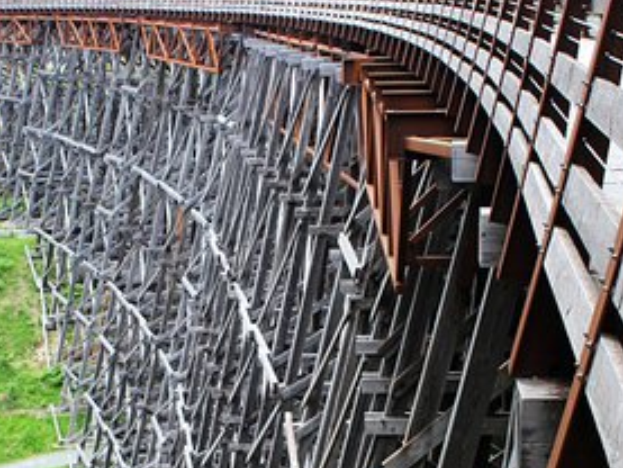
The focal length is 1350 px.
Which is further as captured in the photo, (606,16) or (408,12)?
(408,12)

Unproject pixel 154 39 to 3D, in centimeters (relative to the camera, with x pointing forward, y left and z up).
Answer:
(2912, 339, 416)

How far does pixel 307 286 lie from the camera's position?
13.6m

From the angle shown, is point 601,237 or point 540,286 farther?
point 540,286

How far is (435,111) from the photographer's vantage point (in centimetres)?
935

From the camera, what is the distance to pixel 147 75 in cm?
2979

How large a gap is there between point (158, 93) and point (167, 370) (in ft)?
33.8

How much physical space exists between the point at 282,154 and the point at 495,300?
11.6 meters

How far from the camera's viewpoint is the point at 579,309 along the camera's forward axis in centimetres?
364

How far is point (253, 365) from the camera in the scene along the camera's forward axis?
16.1 m

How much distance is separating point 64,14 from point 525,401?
33.5 meters

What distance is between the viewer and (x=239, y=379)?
16.1 metres

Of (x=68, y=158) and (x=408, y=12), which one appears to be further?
(x=68, y=158)

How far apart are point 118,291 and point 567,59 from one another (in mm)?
20798

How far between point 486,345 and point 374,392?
11.2 ft

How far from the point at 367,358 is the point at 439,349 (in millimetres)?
2596

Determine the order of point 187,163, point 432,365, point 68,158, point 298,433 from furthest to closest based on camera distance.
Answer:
point 68,158 > point 187,163 > point 298,433 > point 432,365

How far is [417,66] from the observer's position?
11869 mm

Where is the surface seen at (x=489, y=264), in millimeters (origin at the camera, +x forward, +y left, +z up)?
(5911, -772, -135)

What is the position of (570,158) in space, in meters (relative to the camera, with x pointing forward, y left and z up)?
(4.03, -0.76, 0.22)

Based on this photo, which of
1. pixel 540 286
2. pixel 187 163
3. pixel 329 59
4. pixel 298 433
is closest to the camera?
pixel 540 286

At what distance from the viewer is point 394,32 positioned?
40.7 ft

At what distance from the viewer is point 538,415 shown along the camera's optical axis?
4.08 meters
